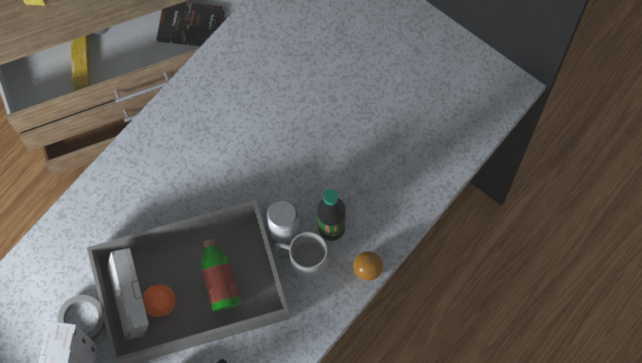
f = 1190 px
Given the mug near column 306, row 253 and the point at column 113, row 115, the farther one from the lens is the point at column 113, row 115.
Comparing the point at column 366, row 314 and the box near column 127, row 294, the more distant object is the point at column 366, row 314.
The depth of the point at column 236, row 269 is 2.62 m.
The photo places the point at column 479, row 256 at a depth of 3.54 m.
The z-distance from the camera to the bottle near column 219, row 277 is 2.53 m.
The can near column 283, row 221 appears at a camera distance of 2.53 m.
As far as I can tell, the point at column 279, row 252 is 2.63 m from the camera.
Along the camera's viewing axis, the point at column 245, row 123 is 2.73 m out.
